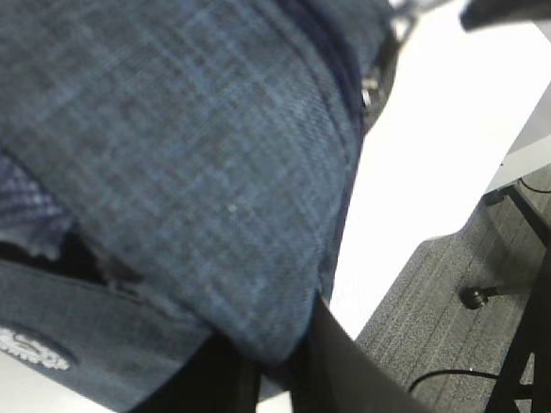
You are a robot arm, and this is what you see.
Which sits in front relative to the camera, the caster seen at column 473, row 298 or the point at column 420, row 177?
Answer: the point at column 420, row 177
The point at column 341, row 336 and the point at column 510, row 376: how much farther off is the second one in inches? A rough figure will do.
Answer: 13 inches
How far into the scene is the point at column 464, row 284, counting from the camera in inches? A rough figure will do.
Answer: 57 inches
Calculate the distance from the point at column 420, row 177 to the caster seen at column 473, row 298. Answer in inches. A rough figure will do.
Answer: 45 inches
